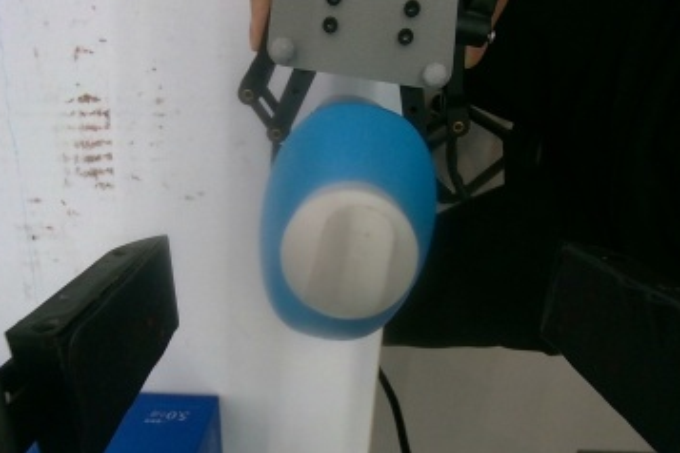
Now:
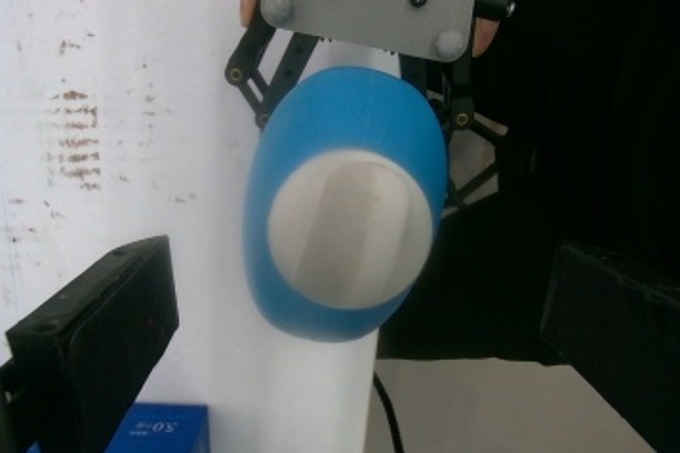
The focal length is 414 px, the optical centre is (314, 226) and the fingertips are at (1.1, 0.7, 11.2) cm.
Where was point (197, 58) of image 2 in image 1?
[204, 60]
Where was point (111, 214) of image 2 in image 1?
[124, 212]
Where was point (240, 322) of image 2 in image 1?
[252, 317]
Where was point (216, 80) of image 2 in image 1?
[223, 83]
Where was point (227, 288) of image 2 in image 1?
[237, 283]
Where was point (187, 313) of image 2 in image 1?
[197, 308]
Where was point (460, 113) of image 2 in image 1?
[456, 121]
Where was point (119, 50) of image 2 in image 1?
[129, 54]
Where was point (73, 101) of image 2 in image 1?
[87, 104]
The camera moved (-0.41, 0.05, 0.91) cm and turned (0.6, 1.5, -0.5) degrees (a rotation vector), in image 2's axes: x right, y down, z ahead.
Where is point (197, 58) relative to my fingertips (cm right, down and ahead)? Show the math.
Same point in image 1: (204, 60)
Lens distortion: small
With the camera's turn undone = (204, 60) rotated by (-0.6, -1.5, 0.5) degrees = (194, 63)
Disparity in y = 63 - 58 = 5 px, too small to triangulate
Depth by eye ≈ 28.6 cm
Right of the camera ≈ -8.2 cm
Down from the camera ≈ -11.8 cm
From the fingertips = (right, down, depth) - fingertips = (-8.2, -11.8, 28.6) - (1.1, 0.7, 11.2) = (-9.3, -12.5, 17.4) cm
If I closed now, would that point be between the fingertips? no
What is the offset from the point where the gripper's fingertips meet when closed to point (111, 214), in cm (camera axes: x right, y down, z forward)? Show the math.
Same point in image 1: (124, 212)
Lens distortion: small
With the camera's turn undone = (124, 212) rotated by (-0.6, -1.5, 0.5) degrees = (111, 214)
Disparity in x = 111 - 111 = 0 px, too small to triangulate
Depth by eye ≈ 30.9 cm
Right of the camera ≈ -15.3 cm
Down from the camera ≈ -1.0 cm
From the fingertips = (right, down, depth) - fingertips = (-15.3, -1.0, 30.9) - (1.1, 0.7, 11.2) = (-16.4, -1.7, 19.7) cm
If I closed now, would that point be between the fingertips? no
